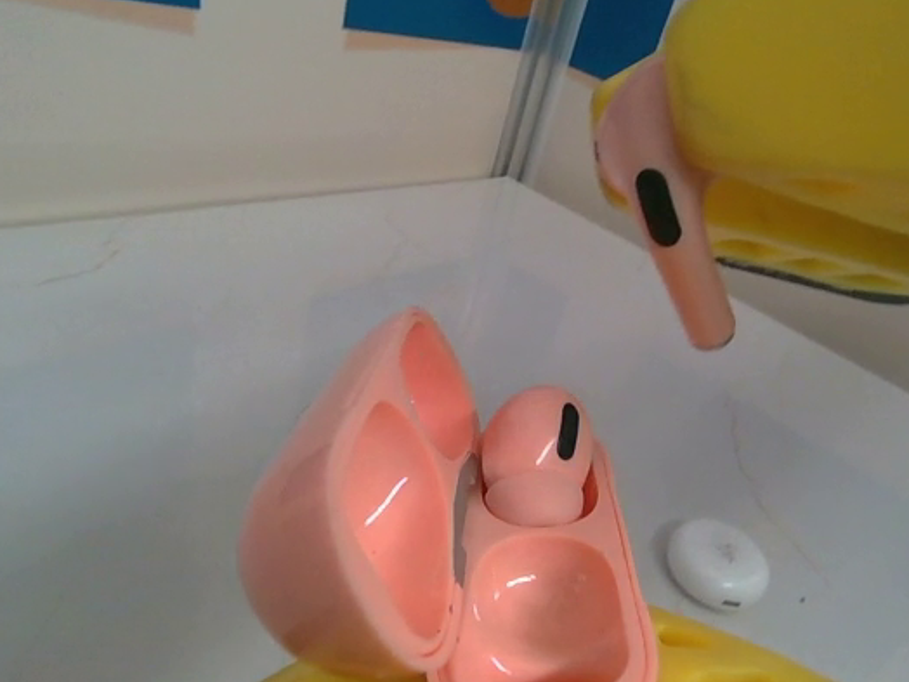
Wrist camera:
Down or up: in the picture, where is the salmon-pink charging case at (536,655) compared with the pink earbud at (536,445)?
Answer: down
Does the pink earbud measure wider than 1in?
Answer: no
